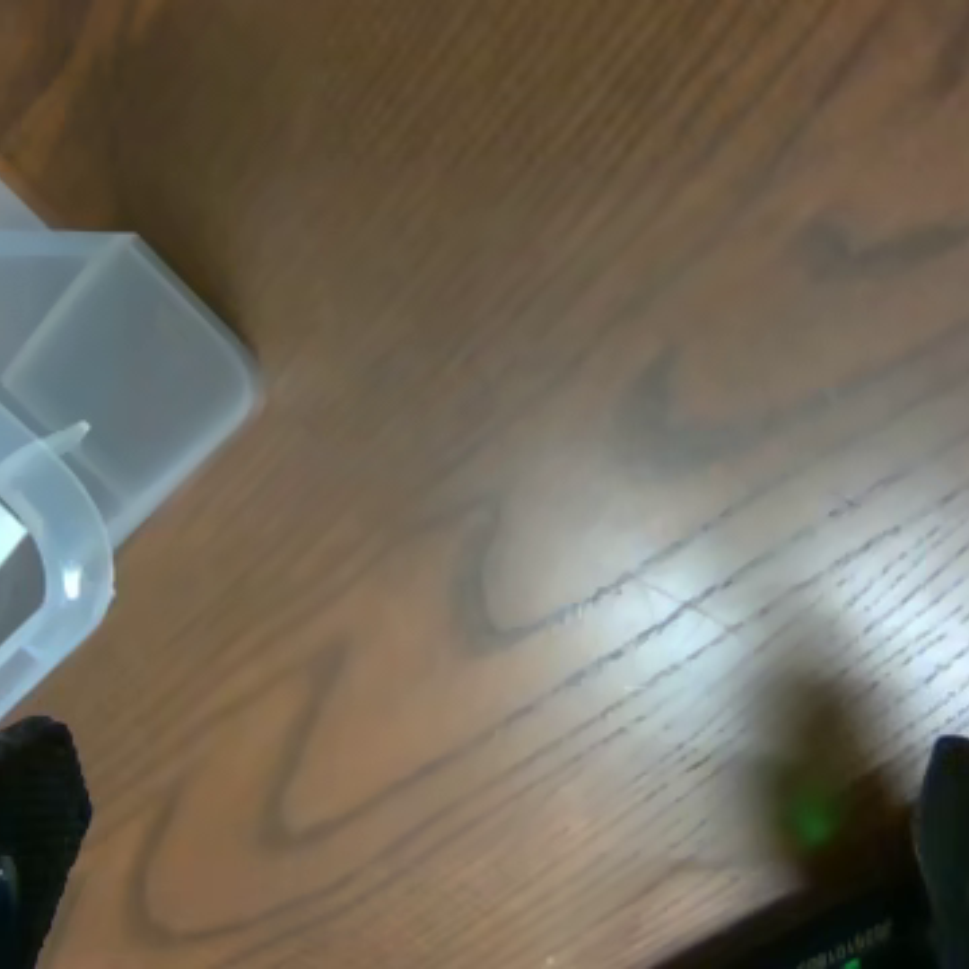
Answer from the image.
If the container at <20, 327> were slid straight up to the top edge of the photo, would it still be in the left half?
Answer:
yes
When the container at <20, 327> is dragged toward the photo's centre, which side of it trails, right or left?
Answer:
left
